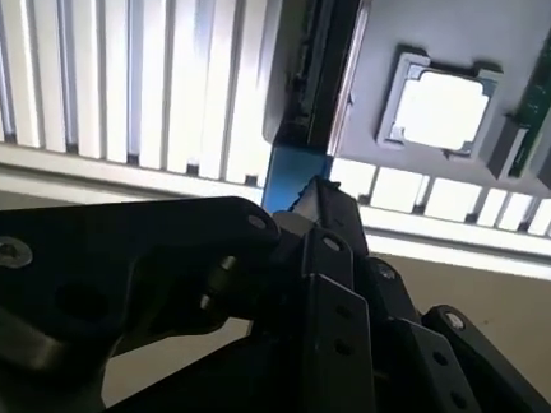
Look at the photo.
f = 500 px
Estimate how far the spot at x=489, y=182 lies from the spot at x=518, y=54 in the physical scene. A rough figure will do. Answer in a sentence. They're about 8 centimetres apart.
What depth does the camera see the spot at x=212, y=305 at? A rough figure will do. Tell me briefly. Roughly 10 centimetres from the viewpoint.
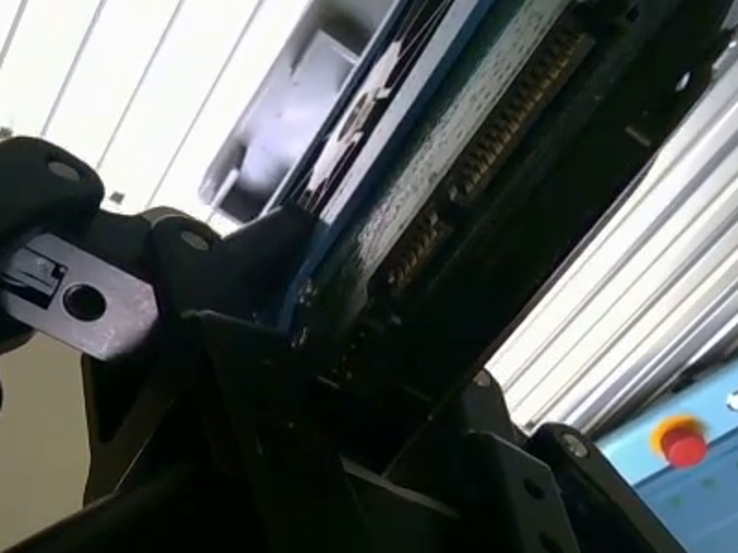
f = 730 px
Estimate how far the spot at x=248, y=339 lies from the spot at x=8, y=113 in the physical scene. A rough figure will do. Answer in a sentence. They're about 44 centimetres apart.
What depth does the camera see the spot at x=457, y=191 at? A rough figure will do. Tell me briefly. Roughly 10 centimetres from the viewpoint.
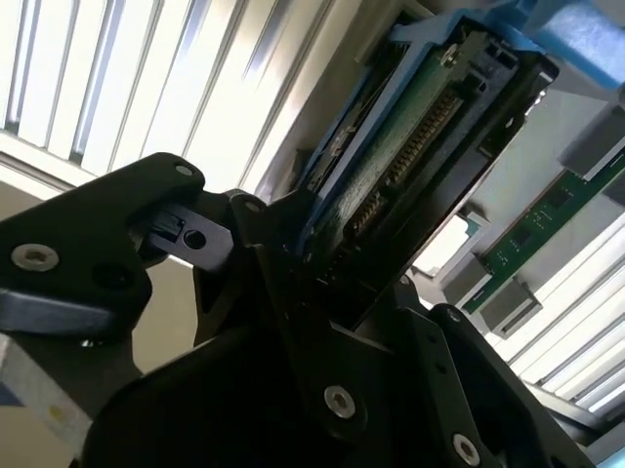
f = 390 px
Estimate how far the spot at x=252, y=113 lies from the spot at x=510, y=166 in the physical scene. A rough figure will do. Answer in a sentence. They're about 16 centimetres apart.
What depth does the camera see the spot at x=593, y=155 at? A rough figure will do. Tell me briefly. Roughly 22 centimetres from the viewpoint.
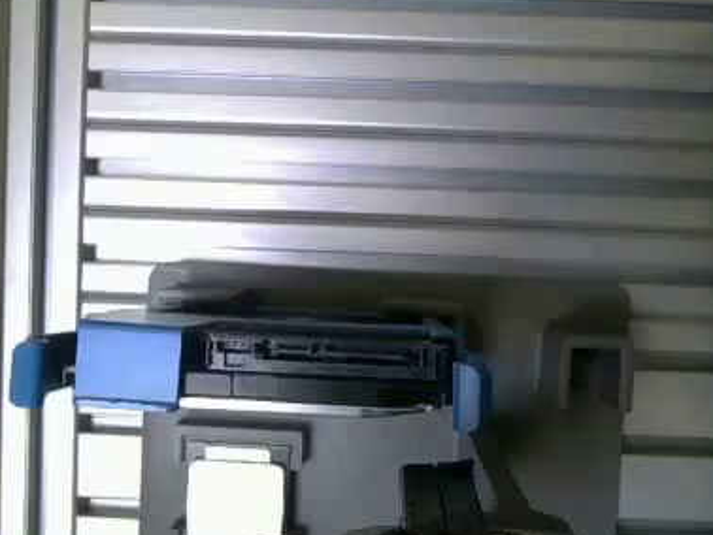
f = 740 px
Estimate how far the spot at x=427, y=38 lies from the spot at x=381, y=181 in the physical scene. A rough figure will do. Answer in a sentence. They're about 7 centimetres apart.
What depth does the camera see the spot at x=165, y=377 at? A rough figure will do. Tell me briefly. Roughly 18 centimetres from the viewpoint.
